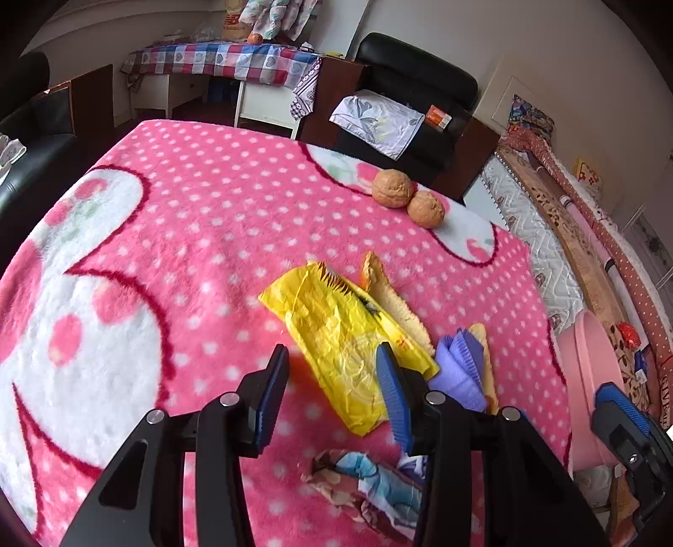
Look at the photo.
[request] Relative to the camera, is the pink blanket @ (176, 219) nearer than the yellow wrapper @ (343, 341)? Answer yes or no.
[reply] No.
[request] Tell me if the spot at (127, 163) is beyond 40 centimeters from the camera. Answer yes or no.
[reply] No.
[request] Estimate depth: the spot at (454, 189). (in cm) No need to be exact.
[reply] About 118 centimeters.
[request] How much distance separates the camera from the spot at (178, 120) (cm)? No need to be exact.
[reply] About 114 centimeters.
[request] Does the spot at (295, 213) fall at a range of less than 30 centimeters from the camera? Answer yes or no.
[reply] Yes.
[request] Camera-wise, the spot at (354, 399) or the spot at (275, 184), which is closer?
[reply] The spot at (354, 399).
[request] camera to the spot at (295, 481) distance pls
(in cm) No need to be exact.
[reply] About 9 centimeters.
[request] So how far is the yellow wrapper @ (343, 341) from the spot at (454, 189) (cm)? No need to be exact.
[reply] About 134 centimeters.
